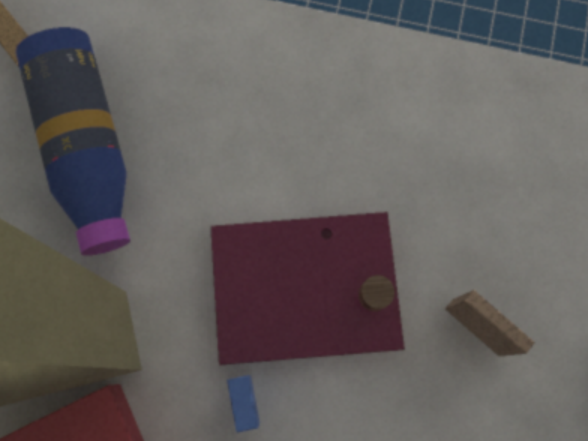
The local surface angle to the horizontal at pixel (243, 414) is 1 degree.
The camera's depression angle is 79 degrees.
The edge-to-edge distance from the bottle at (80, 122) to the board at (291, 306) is 49 mm.
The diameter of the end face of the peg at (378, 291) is 19 mm.
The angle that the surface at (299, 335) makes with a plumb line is 90 degrees.
